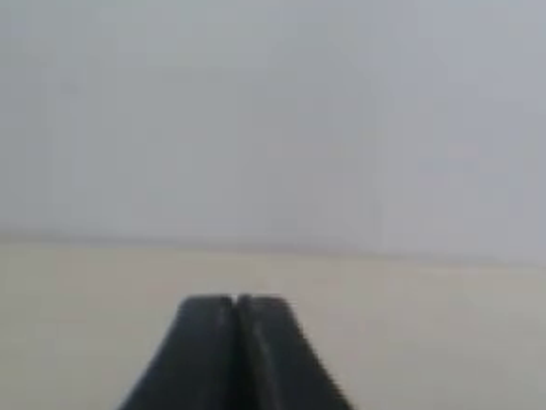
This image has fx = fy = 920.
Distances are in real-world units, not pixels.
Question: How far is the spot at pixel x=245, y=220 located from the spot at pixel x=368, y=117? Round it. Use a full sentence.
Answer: The distance of the spot at pixel x=245, y=220 from the spot at pixel x=368, y=117 is about 13 cm.

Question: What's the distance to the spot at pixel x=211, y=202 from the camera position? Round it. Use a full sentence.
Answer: Looking through the camera, the spot at pixel x=211, y=202 is about 73 cm away.

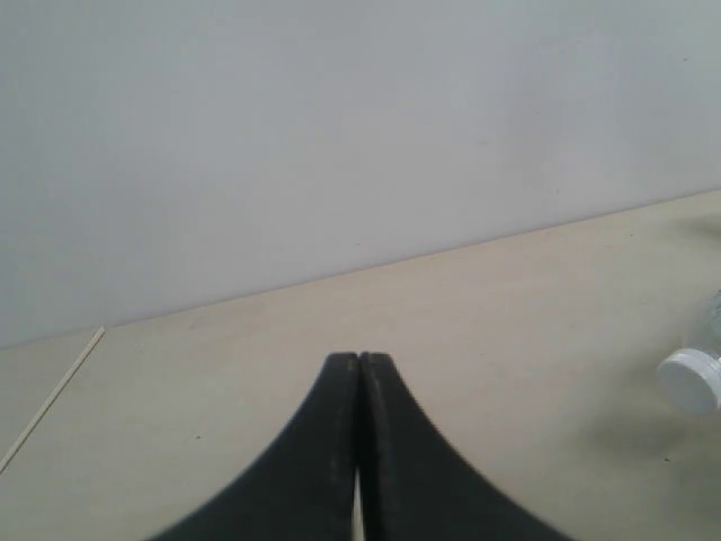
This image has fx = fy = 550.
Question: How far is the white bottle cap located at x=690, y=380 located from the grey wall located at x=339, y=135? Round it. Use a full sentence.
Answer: The distance of the white bottle cap located at x=690, y=380 from the grey wall located at x=339, y=135 is about 42 cm.

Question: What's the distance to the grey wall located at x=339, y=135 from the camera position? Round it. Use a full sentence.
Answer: Looking through the camera, the grey wall located at x=339, y=135 is about 62 cm away.

